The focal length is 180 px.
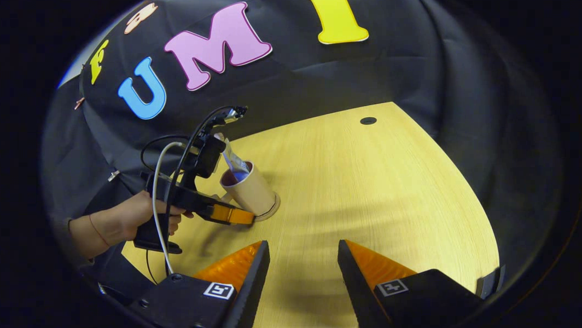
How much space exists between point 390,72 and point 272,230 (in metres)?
0.64

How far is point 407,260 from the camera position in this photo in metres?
0.16

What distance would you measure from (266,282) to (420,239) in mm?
240

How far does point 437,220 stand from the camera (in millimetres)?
179

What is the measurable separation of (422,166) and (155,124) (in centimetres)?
105.0

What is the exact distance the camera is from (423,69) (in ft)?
1.32

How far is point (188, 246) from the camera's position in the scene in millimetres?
329

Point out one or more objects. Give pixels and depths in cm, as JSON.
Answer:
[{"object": "cup", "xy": [250, 189], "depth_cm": 30.6}, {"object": "coaster", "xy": [272, 208], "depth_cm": 33.8}]

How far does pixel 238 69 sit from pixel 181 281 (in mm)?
640

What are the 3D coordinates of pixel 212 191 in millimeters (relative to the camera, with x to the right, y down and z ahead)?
(-242, 95, 495)

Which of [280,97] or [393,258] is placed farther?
[280,97]

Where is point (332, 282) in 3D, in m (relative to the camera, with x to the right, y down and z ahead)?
(0.053, 0.180, 0.180)

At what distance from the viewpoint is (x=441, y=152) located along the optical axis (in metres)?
0.27

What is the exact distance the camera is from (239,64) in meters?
0.49

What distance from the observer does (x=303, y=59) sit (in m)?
0.47

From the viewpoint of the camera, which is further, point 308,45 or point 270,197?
point 308,45

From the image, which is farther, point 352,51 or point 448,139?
point 448,139

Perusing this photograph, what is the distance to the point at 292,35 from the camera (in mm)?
407
